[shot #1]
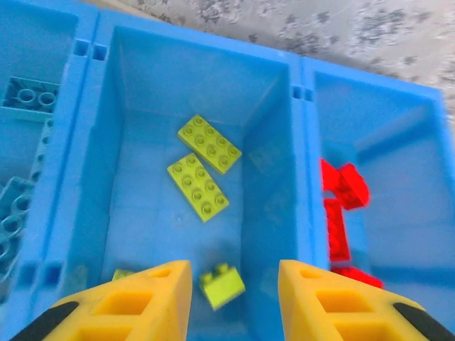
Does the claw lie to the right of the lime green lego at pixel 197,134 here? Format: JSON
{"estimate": true}
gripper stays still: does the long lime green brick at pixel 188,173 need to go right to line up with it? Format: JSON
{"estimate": true}
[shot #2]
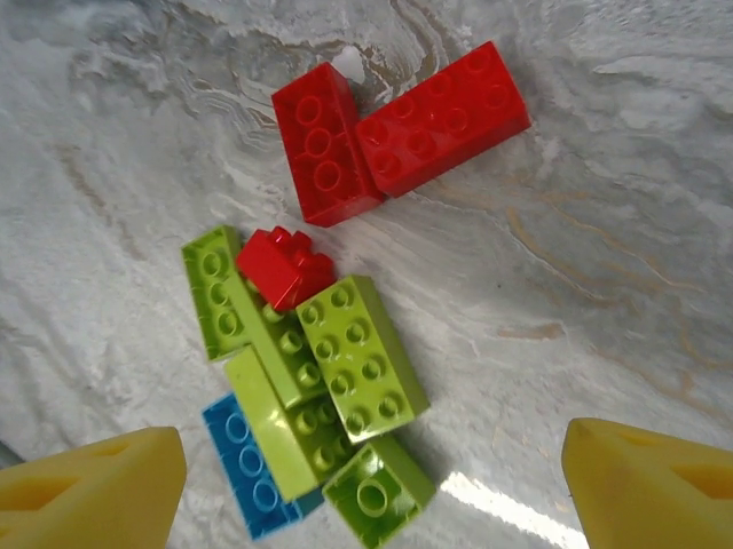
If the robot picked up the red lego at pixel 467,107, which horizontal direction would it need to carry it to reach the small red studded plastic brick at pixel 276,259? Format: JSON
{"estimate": "left"}
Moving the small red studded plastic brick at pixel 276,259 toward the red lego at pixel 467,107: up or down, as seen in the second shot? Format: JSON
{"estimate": "up"}
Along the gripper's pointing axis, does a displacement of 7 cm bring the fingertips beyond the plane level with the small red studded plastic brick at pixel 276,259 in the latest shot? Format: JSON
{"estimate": false}
